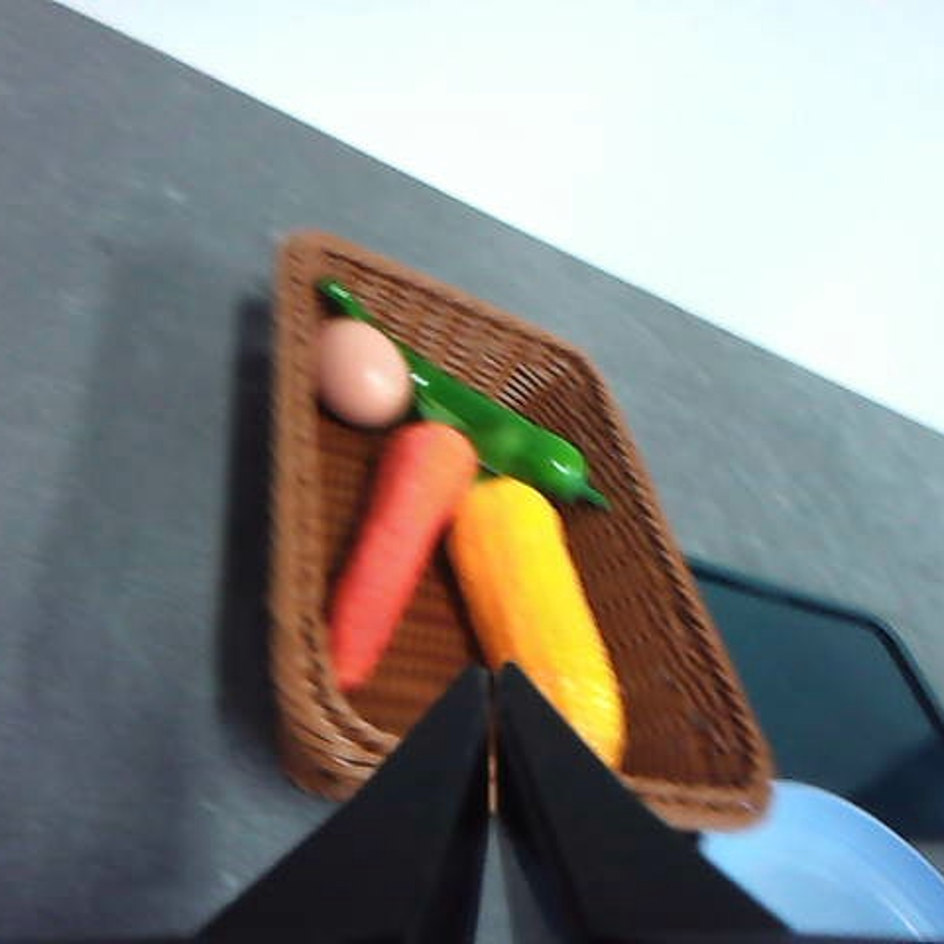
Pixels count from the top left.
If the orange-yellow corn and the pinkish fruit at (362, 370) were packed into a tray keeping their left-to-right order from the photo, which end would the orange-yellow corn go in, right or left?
right
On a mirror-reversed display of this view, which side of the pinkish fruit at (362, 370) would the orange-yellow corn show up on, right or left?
left
